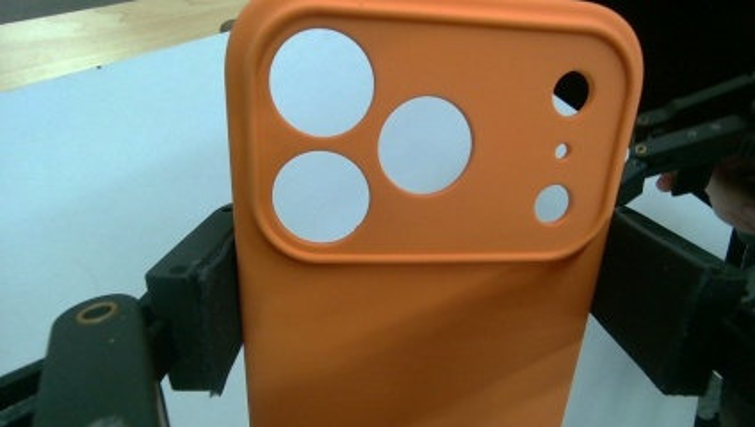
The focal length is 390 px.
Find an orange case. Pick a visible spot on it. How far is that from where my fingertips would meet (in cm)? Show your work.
Where the fingertips would meet: at (411, 220), depth ≈ 11.2 cm
Orange case: at (415, 319), depth ≈ 8.2 cm
Forward = object depth − fingertip depth = 8.2 − 11.2 = -3.0 cm
Right of the fingertips ≈ -0.2 cm
Down from the fingertips ≈ 2.0 cm
Total distance = √(forward² + right² + down²) = √((-3.0)² + (-0.2)² + 2.0²) = 3.6 cm
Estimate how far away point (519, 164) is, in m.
0.073
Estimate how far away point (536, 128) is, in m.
0.072
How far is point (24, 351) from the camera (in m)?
0.187
